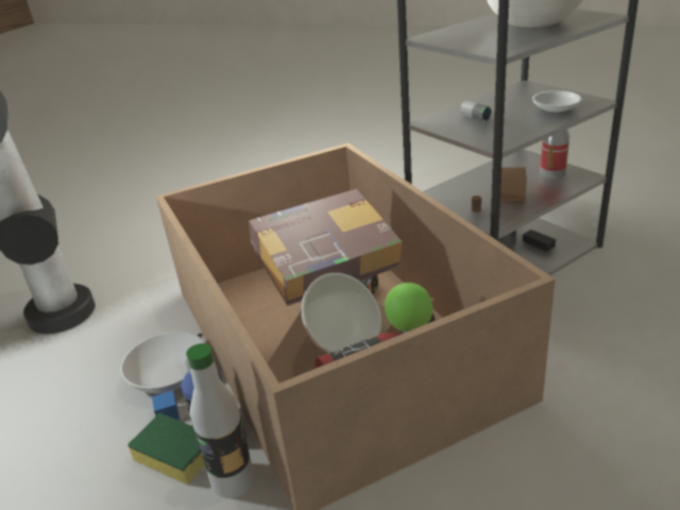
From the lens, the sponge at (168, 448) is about 0.90 metres away.
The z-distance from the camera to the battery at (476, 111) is 1.11 metres.
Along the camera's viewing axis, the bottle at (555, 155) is 1.21 metres out.
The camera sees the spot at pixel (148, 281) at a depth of 1.34 metres.
